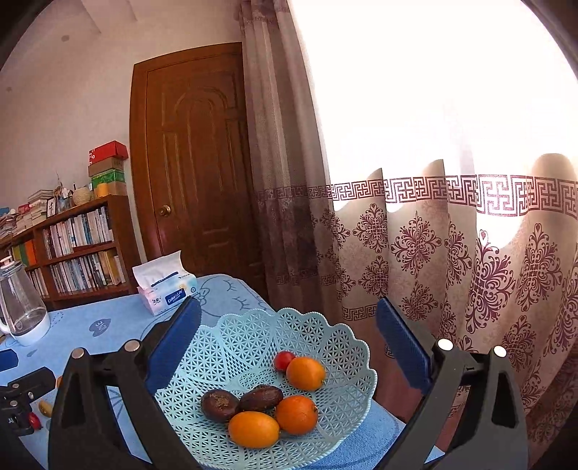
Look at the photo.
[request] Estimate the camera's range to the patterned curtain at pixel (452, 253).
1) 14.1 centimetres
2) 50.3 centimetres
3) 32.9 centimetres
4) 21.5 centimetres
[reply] 3) 32.9 centimetres
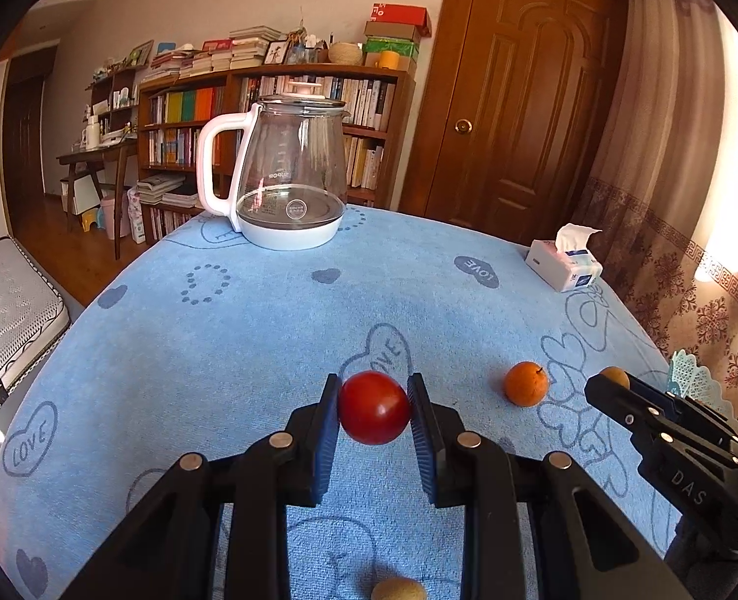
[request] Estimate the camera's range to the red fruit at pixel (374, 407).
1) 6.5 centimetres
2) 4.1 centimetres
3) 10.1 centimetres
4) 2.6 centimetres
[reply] 3) 10.1 centimetres
